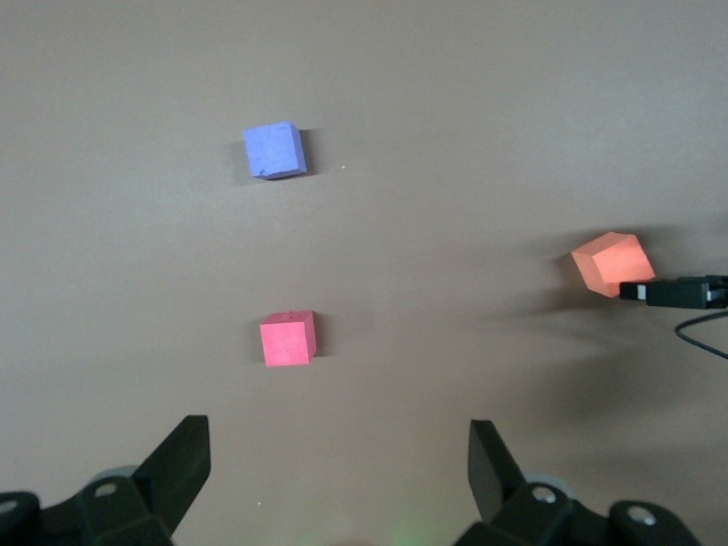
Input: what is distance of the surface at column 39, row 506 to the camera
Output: approximately 102 mm
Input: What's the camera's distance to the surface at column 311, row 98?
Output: approximately 591 mm
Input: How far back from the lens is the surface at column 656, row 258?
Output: approximately 603 mm
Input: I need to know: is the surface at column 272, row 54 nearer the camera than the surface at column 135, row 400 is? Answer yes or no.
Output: yes
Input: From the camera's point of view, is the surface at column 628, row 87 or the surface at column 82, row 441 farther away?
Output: the surface at column 82, row 441
